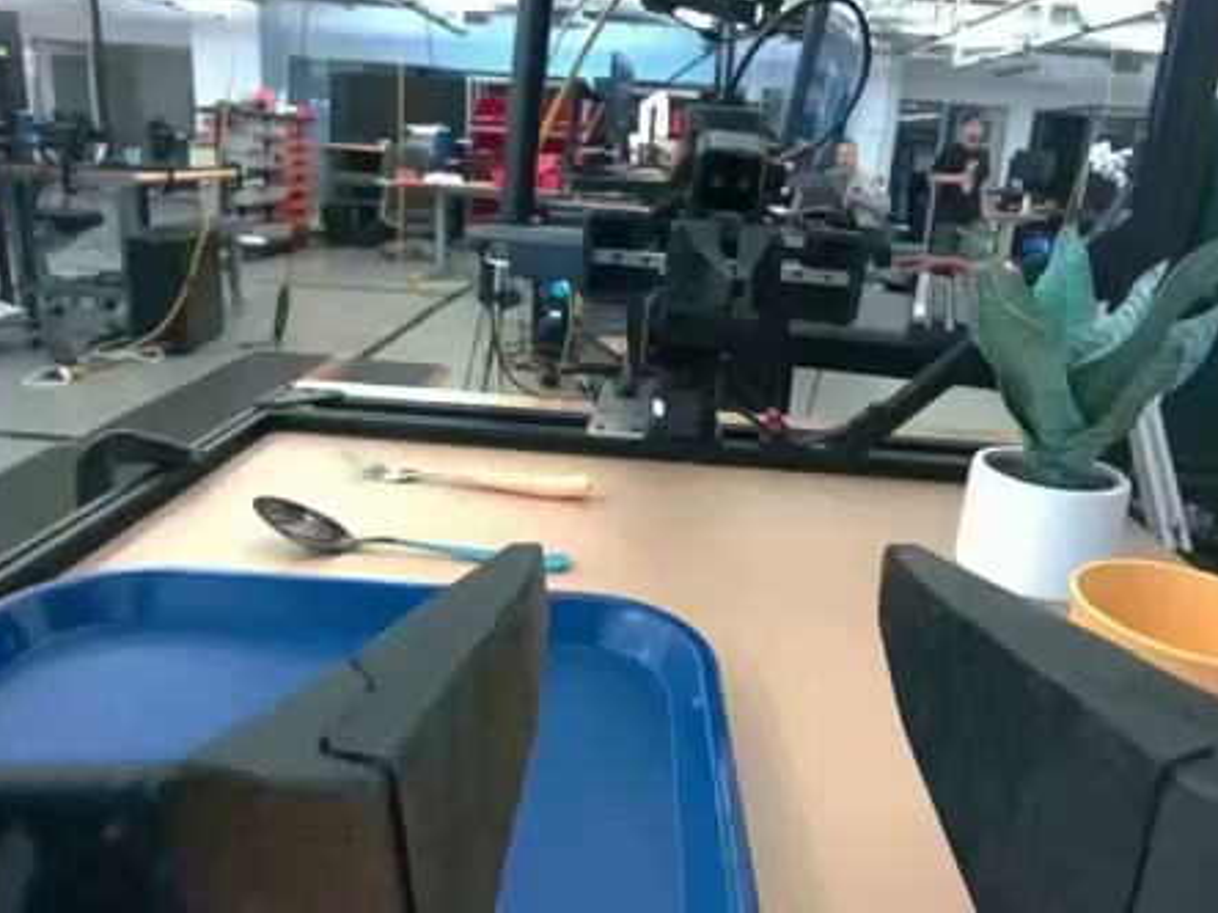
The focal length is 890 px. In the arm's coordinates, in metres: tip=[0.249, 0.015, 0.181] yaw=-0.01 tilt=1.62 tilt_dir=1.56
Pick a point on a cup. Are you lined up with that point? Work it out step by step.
Cup: pixel (1197, 622)
Spot straight below the gripper: below the image
Error right in the image ≈ 0.225 m
Error up in the image ≈ 0.219 m
Image right, in the arm's axes = (cos(yaw), sin(yaw)) = (cos(-0.01), sin(-0.01)) = (1.000, -0.010)
Image up, in the arm's axes = (-sin(yaw), cos(yaw)) = (0.010, 1.000)
Move = error right · image right + error up · image up = 0.225 · (1.000, -0.010) + 0.219 · (0.010, 1.000) = (0.227, 0.217) m
Target = tip + move = (0.249, 0.015) + (0.227, 0.217) = (0.476, 0.232) m
Length of the move = √(0.227² + 0.217²) = 0.314 m
Lined up (within 0.02 m)? 0.314 ≥ 0.02, so no
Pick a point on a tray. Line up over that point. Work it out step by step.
Tray: pixel (111, 664)
Spot straight below the gripper: below the image
Error right in the image ≈ -0.262 m
Error up in the image ≈ 0.292 m
Image right, in the arm's axes = (cos(yaw), sin(yaw)) = (cos(-0.01), sin(-0.01)) = (1.000, -0.010)
Image up, in the arm's axes = (-sin(yaw), cos(yaw)) = (0.010, 1.000)
Move = error right · image right + error up · image up = -0.262 · (1.000, -0.010) + 0.292 · (0.010, 1.000) = (-0.259, 0.295) m
Target = tip + move = (0.249, 0.015) + (-0.259, 0.295) = (-0.010, 0.310) m
Length of the move = √((-0.259)² + 0.295²) = 0.393 m
Lined up to begin with (within 0.02 m)? 0.393 ≥ 0.02, so no
